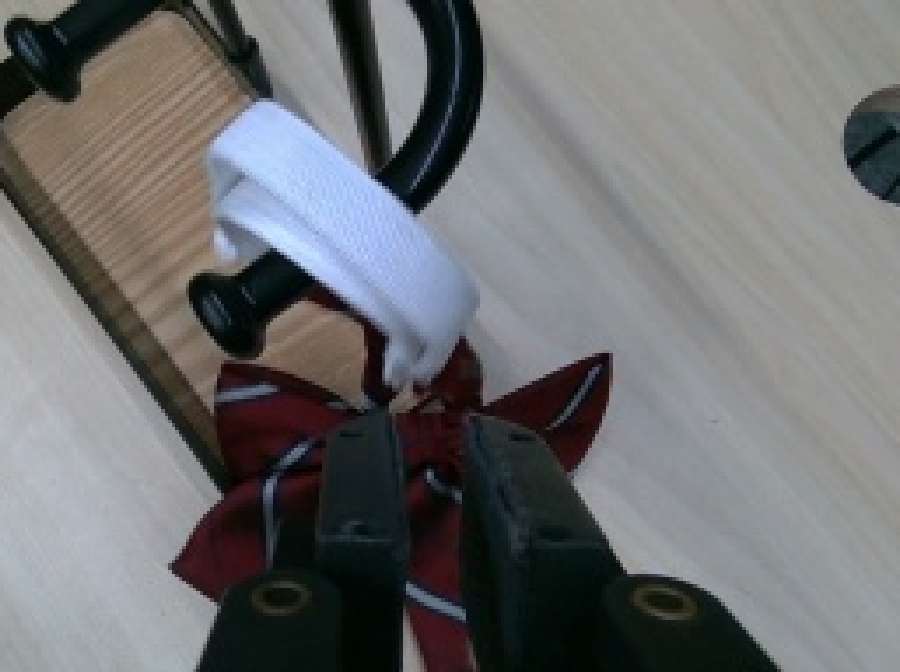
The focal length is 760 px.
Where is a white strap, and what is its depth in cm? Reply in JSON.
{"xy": [341, 218], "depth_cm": 9.7}
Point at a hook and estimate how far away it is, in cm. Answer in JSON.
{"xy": [453, 89], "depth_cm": 10.1}
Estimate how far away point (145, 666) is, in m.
0.284
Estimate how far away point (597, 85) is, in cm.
30.2
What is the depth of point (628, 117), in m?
0.300
